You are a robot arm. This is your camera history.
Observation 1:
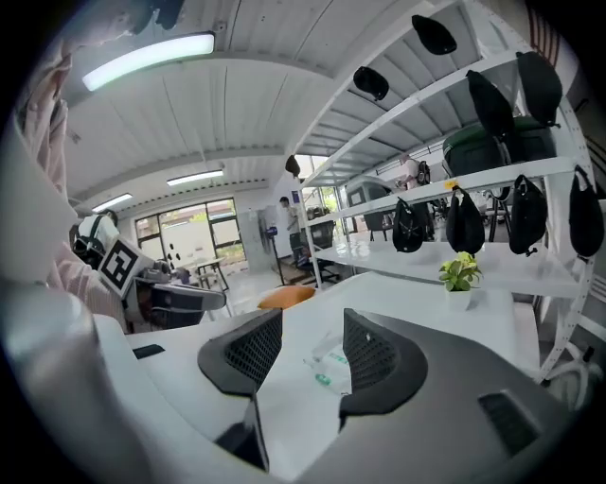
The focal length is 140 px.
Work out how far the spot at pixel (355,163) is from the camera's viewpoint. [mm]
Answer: Estimated at 1132 mm.
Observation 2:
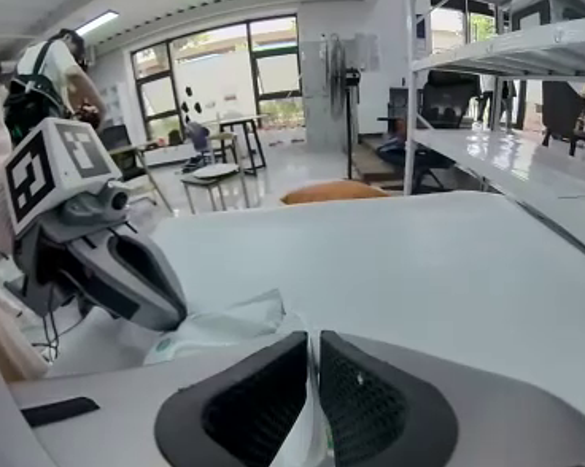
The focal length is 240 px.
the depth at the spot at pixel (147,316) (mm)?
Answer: Somewhere near 169 mm.
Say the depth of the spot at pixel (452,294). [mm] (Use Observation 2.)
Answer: Around 211 mm.
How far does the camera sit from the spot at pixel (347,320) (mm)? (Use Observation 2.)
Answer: Looks like 211 mm.
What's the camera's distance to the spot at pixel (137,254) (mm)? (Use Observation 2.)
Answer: The camera is 211 mm from the spot at pixel (137,254).
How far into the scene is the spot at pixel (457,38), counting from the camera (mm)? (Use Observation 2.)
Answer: Looks like 2748 mm.
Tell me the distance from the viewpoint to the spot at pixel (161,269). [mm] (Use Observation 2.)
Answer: The spot at pixel (161,269) sits about 209 mm away.
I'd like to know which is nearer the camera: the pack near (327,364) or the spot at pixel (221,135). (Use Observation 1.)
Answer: The pack near (327,364) is closer.
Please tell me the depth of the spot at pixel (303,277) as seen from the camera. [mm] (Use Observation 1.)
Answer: 2620 mm from the camera.
